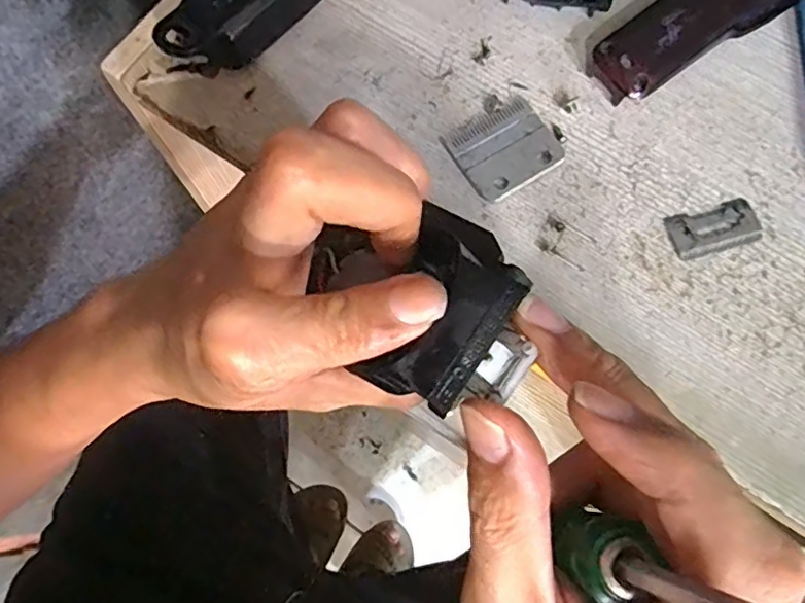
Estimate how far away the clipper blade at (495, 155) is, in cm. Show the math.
Edges: (462, 174), (544, 122)
Actual size ≈ 4.6 cm
Apparent size = √((544 − 462)² + (174 − 122)²) = 97 px
Focal length ≈ 610 px
Distance from the camera = focal length × actual size ÷ apparent size = 610 × 4.6 ÷ 97 = 28.9 cm
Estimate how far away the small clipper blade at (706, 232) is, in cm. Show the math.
Edges: (669, 240), (756, 215)
Actual size ≈ 4.1 cm
Apparent size = √((756 − 669)² + (240 − 215)²) = 91 px
Distance from the camera = focal length × actual size ÷ apparent size = 610 × 4.1 ÷ 91 = 27.5 cm
